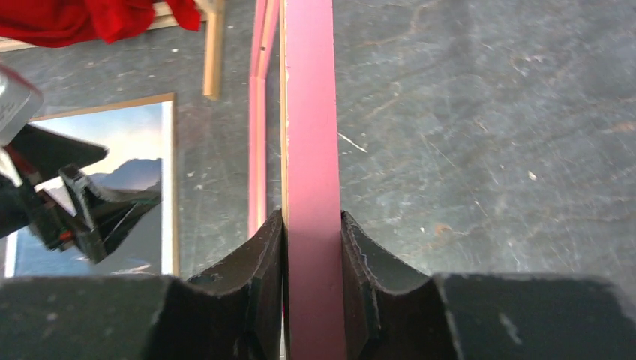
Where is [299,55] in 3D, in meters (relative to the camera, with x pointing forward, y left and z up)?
(0.126, 0.007, 0.049)

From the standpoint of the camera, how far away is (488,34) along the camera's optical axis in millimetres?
417

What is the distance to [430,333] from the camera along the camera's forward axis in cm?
3.8

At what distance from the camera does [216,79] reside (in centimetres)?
47.4

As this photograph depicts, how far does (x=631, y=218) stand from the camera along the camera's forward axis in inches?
14.19

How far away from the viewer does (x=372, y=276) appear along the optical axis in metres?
0.074

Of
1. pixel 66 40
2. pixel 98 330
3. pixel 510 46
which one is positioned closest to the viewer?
pixel 98 330

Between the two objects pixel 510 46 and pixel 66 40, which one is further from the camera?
pixel 66 40

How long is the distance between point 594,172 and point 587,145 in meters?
0.033

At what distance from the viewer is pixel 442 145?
0.410 m

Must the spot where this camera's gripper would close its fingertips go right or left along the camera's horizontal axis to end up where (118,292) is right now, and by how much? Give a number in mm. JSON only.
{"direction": "left", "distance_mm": 18}

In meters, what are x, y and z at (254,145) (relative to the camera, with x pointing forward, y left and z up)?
(0.452, 0.086, 0.050)

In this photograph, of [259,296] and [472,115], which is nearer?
[259,296]

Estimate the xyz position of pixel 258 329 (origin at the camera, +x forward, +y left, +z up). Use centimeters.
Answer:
(6.8, 1.2, -3.1)

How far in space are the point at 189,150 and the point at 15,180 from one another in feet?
0.876

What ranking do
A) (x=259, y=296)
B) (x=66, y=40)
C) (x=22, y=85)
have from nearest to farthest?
(x=259, y=296), (x=22, y=85), (x=66, y=40)

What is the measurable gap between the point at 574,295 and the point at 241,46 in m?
0.521

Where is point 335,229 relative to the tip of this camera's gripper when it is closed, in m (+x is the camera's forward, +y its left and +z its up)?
(-0.031, -0.009, -0.001)

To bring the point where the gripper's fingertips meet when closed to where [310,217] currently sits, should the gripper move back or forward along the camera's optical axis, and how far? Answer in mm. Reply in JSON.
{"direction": "back", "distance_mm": 32}

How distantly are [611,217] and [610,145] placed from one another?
83mm

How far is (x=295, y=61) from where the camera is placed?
0.412 ft

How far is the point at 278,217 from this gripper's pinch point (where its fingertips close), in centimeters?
2.3

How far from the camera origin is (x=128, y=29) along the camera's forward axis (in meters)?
0.461

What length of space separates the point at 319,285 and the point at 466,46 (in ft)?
1.380

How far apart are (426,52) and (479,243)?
25.4cm

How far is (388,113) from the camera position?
42.9 centimetres

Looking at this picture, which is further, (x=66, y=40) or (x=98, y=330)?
(x=66, y=40)
